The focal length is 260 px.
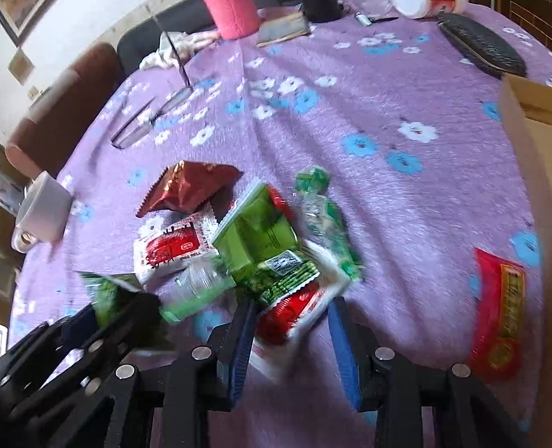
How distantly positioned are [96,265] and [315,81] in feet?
0.889

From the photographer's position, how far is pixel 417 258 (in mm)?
120

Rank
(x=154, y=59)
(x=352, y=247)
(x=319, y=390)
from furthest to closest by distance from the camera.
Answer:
(x=154, y=59)
(x=352, y=247)
(x=319, y=390)

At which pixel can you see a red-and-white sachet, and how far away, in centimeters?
[294,316], 11.6 centimeters

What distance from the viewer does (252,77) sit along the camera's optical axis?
0.255 meters

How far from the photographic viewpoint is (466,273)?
0.107 metres

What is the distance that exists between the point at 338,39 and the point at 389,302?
0.319 metres

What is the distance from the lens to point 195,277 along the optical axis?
122 millimetres

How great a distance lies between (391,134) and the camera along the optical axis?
0.163 meters

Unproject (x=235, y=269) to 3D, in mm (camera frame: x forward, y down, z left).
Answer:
(121, 21, 19)

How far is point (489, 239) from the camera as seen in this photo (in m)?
0.109

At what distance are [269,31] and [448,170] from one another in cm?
36.4

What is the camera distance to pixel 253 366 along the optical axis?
12.0 cm

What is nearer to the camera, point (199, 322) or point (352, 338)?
point (352, 338)

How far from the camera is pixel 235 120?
0.226m

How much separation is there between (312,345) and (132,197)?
0.713ft

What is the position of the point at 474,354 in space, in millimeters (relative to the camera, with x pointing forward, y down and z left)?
(84, 61, -93)
